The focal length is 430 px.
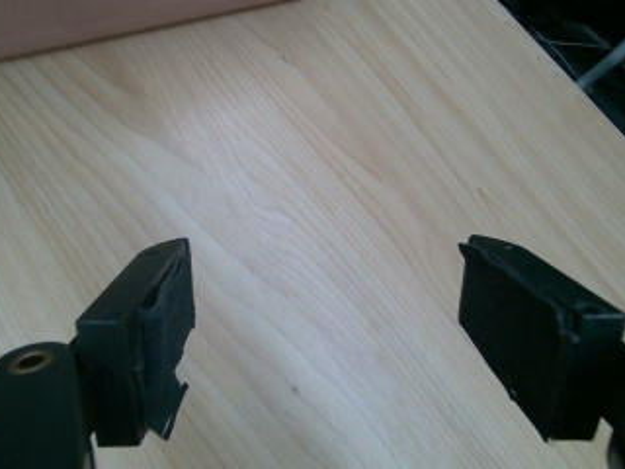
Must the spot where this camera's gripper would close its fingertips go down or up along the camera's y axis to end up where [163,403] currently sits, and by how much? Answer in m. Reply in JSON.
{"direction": "down", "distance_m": 0.022}

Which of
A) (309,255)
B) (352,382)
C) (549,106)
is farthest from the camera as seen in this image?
(549,106)

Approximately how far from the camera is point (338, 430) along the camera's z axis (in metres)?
0.197

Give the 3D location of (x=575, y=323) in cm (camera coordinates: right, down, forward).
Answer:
(4.1, 1.4, 6.8)

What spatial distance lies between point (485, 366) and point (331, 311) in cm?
9.3

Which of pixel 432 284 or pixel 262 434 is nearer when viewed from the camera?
pixel 262 434

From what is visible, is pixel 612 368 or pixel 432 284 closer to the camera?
pixel 612 368

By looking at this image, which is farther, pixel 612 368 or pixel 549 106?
pixel 549 106

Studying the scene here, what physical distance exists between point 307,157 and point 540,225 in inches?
6.63

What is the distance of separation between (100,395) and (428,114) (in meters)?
0.289

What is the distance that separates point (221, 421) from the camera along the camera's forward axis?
182mm

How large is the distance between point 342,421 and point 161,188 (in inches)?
5.76

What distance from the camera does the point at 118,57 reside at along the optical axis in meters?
0.241

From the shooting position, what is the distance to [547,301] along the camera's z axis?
0.239 ft

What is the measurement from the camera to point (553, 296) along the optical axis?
7.3 cm

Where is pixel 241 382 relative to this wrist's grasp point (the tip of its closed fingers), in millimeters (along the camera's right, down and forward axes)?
(-36, 59, 79)

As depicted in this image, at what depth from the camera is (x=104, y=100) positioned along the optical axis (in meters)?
0.227

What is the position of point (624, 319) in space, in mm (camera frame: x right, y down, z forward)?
(48, 13, 67)

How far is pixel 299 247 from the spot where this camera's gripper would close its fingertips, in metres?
0.117

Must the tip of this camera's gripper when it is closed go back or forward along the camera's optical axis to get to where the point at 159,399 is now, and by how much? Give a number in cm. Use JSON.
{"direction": "back", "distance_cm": 3.8}

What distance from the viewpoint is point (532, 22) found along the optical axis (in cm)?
147.3

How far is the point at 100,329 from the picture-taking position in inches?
2.51

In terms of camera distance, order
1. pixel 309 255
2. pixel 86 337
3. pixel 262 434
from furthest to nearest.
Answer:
pixel 309 255 → pixel 262 434 → pixel 86 337

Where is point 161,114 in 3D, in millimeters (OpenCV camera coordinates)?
(-86, -68, 235)

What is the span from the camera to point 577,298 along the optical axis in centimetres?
7.2

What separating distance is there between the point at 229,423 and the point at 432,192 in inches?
7.24

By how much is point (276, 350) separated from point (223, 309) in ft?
0.105
